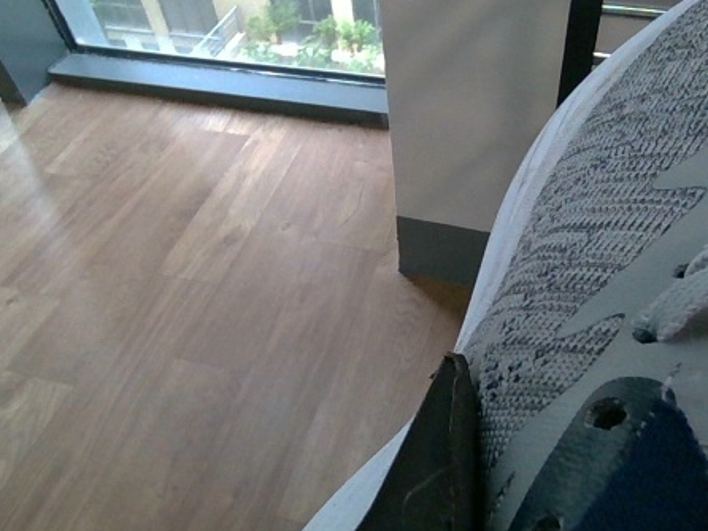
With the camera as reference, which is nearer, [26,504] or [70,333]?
[26,504]

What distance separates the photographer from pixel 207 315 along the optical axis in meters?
0.904

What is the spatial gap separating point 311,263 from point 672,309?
88.1cm

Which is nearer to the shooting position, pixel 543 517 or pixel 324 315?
pixel 543 517

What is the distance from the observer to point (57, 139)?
1.260 meters

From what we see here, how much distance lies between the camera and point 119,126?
1265 mm

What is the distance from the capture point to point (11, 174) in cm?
119.9

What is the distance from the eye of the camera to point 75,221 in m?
1.084

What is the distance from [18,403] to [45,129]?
0.647 m

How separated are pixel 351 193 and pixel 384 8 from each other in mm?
471

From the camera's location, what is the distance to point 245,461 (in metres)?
0.747

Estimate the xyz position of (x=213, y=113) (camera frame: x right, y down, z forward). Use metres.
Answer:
(-0.273, -0.297, 1.257)

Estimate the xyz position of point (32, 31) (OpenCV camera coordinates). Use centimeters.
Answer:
(-66.3, -48.6, 134.9)

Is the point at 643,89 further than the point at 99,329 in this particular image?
No

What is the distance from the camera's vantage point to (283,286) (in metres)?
0.922

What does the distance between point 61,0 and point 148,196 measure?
57.0 centimetres

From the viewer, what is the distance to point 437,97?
0.650 metres

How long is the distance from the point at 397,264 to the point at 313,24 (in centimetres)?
56.7

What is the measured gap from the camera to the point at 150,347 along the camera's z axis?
0.881 metres

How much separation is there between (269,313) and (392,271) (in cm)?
18.4

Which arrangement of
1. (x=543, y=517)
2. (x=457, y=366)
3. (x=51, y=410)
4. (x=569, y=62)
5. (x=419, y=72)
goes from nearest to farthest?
(x=543, y=517) → (x=457, y=366) → (x=569, y=62) → (x=419, y=72) → (x=51, y=410)

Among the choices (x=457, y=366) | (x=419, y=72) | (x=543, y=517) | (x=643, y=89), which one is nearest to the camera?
(x=543, y=517)

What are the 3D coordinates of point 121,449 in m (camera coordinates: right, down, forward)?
(-0.272, 0.216, 0.783)
